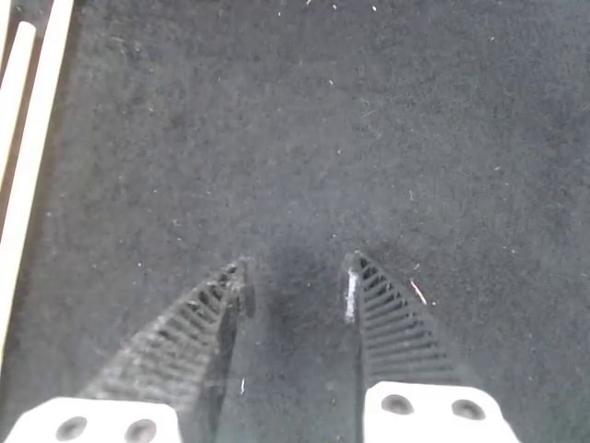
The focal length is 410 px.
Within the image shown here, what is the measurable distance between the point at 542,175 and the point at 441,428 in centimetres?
10.6

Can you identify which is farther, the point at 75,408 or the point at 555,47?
the point at 555,47

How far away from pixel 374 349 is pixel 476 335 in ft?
0.21

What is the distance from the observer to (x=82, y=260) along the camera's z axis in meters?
0.13

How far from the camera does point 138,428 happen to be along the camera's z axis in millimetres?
71

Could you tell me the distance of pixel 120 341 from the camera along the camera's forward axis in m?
0.13

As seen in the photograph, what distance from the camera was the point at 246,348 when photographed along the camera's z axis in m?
0.14

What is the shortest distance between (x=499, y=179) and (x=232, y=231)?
9.2cm

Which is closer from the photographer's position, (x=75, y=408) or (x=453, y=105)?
(x=75, y=408)

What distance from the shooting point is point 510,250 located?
0.464ft

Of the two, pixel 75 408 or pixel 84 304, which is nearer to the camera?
pixel 75 408

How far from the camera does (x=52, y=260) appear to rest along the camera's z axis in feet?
0.44

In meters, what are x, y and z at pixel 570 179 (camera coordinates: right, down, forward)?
(0.092, -0.015, 0.144)

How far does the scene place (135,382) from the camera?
0.08m

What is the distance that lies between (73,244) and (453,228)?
12.5cm

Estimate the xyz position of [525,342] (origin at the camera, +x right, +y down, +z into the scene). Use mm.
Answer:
(74, 41, 140)

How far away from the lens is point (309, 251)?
138mm

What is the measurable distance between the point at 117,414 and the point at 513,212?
0.13 meters

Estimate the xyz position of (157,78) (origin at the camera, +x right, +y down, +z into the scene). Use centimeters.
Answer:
(-4.9, -4.7, 13.9)

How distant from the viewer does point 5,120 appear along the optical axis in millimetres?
134

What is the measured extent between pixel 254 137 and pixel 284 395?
8.5 cm
